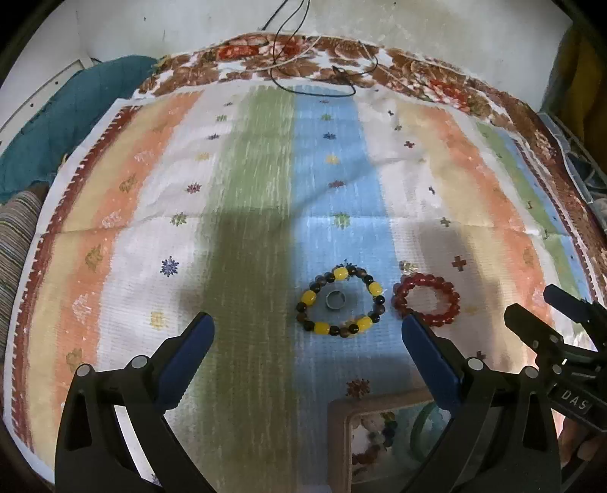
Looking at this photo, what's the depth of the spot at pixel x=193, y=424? 14.0cm
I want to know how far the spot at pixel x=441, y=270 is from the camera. 23.4cm
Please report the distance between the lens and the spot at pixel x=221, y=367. 17.3cm
